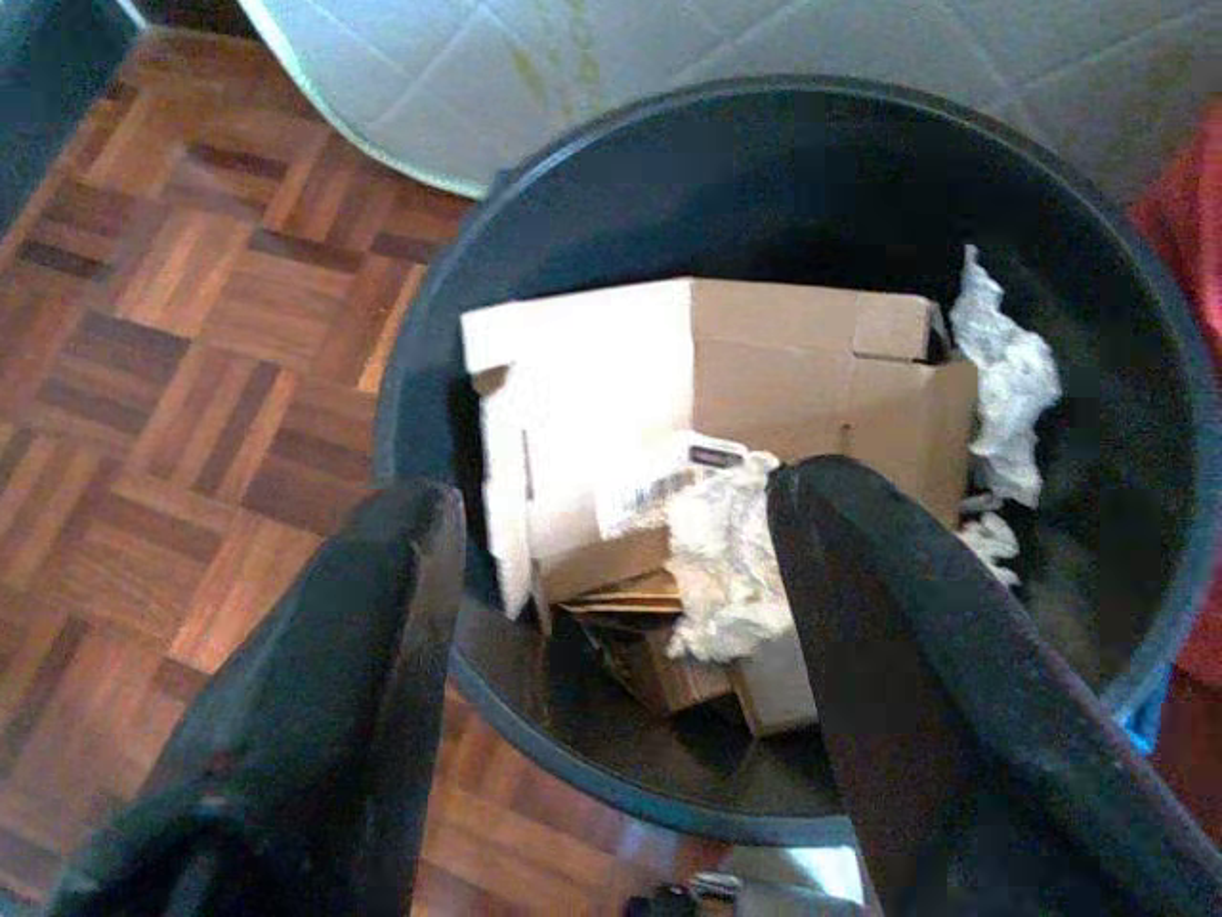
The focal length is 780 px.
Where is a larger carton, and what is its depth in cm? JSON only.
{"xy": [787, 371], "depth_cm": 37.2}
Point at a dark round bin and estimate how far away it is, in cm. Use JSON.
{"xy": [799, 191], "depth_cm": 36.2}
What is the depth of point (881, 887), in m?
0.07
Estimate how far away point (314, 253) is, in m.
0.70
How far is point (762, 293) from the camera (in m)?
0.37
